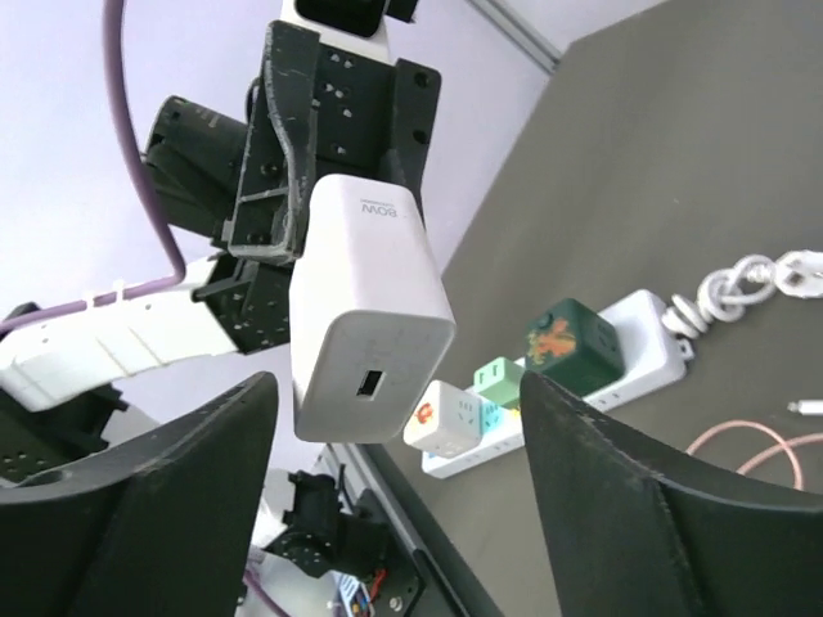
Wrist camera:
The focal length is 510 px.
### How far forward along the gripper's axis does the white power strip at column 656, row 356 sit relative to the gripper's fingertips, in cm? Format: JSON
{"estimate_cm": 13.8}

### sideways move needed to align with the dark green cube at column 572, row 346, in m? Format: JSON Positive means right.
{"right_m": 0.124}

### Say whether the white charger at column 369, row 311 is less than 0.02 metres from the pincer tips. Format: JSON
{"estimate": false}

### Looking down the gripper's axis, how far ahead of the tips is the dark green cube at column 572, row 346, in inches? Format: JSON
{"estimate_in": 5.5}

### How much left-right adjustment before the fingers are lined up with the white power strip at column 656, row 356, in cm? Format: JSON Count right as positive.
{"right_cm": 19.0}

